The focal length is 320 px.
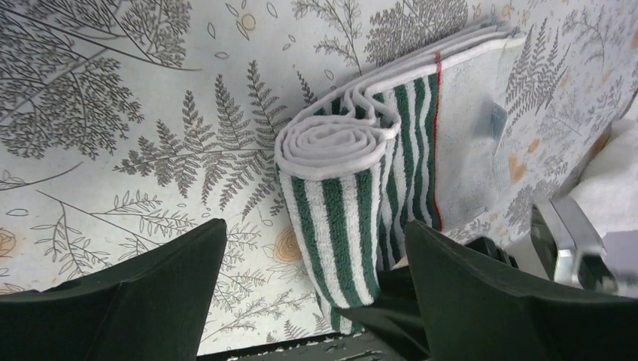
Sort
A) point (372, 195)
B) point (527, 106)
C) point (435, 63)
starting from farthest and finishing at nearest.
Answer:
1. point (527, 106)
2. point (435, 63)
3. point (372, 195)

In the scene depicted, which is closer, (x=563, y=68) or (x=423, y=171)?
(x=423, y=171)

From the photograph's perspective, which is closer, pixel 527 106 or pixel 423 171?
pixel 423 171

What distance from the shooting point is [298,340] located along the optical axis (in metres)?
0.326

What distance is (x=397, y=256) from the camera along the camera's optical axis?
0.282 meters

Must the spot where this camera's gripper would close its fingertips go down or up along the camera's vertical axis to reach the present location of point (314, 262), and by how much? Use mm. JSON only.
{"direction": "down", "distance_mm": 32}

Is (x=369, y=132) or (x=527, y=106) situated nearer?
(x=369, y=132)

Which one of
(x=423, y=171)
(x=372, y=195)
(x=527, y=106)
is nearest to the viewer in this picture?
(x=372, y=195)

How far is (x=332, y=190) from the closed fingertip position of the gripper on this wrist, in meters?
0.029

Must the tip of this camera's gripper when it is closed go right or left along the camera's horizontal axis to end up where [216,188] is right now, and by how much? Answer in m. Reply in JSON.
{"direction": "left", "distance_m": 0.061}

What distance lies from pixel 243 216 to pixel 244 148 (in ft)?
0.162

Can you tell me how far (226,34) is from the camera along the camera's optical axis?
0.159 m

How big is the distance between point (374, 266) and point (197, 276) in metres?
0.138

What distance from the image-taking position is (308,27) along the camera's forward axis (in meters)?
0.180

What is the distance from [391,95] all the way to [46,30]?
17.8cm

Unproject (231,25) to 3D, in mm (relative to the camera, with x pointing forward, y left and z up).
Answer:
(159, 44, 78)

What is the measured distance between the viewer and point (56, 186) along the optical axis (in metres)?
0.151

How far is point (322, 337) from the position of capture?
0.350 m

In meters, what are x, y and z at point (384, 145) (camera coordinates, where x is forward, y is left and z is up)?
(0.173, -0.034, 0.020)

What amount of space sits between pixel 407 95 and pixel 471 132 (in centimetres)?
8.7

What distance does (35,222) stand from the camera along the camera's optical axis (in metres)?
0.154

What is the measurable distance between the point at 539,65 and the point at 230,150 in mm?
326

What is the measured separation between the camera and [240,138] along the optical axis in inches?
7.48

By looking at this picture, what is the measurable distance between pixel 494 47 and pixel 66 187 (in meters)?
0.280

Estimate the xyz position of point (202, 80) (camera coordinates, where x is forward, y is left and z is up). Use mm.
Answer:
(164, 60, 52)

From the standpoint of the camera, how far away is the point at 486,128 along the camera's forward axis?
278 millimetres

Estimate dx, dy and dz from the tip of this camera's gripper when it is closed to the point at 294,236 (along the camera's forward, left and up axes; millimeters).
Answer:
(104, 18, -22)
